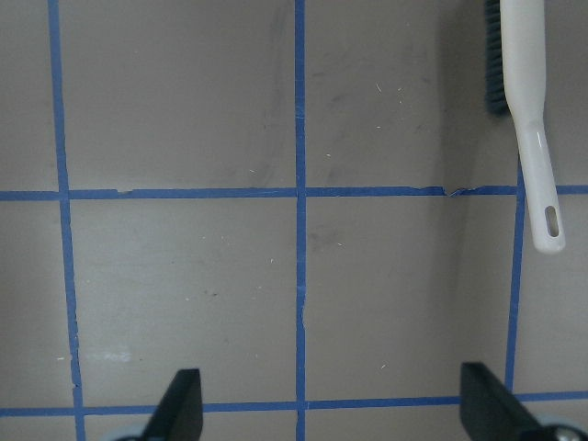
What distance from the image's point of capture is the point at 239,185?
0.443 metres

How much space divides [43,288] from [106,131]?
0.178 meters

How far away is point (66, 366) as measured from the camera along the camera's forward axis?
461 mm

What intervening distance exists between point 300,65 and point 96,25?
204 millimetres

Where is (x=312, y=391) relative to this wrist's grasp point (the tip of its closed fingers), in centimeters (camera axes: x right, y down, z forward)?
(0.8, 13.2, 31.6)

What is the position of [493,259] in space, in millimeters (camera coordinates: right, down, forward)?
(217, 41, 465)

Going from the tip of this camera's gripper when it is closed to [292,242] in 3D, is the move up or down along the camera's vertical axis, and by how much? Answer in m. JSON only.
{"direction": "up", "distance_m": 0.037}

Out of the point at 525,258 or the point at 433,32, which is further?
the point at 525,258

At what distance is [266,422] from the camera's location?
479mm

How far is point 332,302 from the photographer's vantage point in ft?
1.523

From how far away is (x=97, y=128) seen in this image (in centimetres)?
42.9

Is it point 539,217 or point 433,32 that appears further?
point 433,32

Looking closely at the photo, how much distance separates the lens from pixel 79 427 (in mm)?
471

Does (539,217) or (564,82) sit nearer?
(539,217)

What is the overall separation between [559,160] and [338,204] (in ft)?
0.793

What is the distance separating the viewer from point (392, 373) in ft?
1.568

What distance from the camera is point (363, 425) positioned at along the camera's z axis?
48.5 centimetres

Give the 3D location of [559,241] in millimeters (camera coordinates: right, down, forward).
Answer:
(232, 17, 372)

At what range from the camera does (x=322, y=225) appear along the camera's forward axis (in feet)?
1.484

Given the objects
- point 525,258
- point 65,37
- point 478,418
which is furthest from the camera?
point 525,258

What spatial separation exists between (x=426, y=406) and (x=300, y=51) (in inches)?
16.20

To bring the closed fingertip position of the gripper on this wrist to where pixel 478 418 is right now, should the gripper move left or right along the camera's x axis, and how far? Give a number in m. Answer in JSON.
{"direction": "right", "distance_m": 0.044}

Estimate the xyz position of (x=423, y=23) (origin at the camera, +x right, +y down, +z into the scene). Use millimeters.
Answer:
(129, -201, 429)

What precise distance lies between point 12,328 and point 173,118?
0.283 metres

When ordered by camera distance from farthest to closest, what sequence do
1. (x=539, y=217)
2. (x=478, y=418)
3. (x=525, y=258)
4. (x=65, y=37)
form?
(x=525, y=258) > (x=65, y=37) > (x=539, y=217) > (x=478, y=418)

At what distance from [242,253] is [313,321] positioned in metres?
0.108

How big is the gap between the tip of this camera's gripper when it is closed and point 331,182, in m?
0.304
